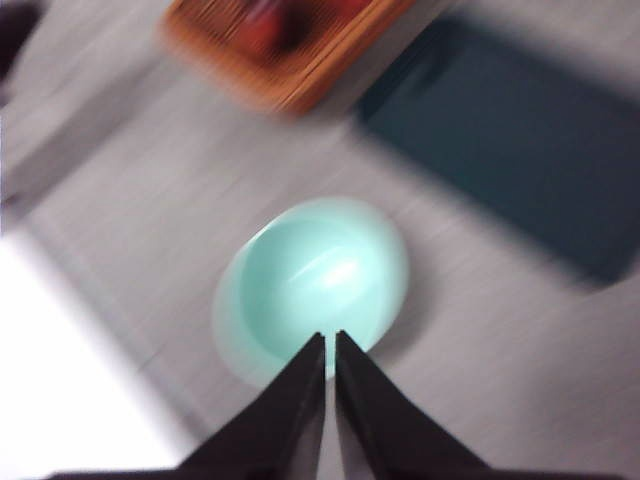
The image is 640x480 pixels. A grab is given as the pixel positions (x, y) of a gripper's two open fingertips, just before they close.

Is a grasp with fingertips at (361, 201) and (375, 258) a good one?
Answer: No

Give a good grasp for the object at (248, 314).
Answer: [[317, 211], [327, 272]]

